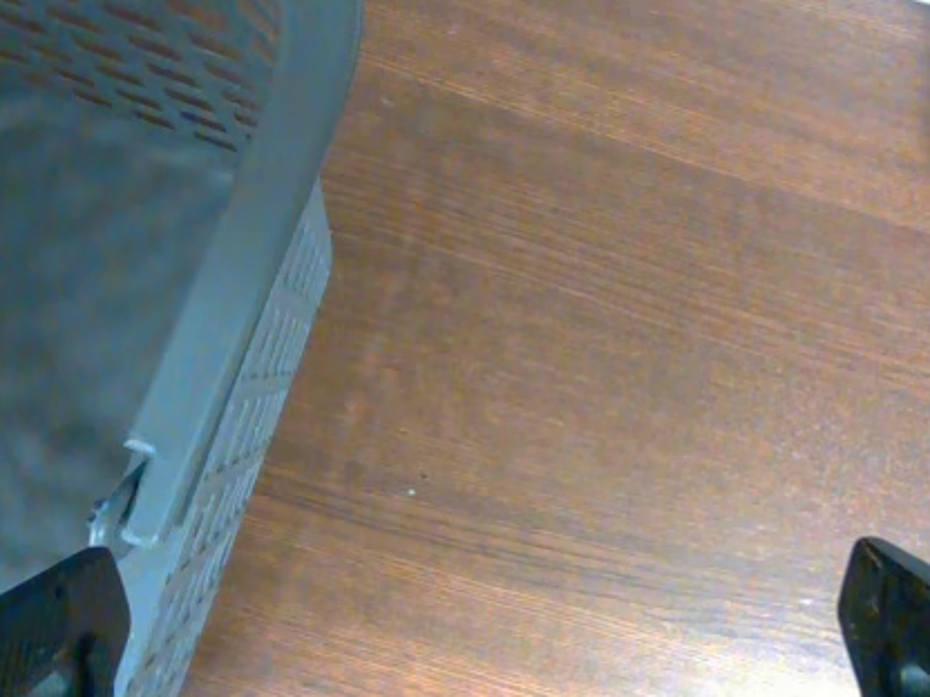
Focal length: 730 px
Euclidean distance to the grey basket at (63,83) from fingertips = 416 millimeters
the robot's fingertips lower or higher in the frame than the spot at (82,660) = higher
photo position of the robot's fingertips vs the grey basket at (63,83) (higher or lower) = lower
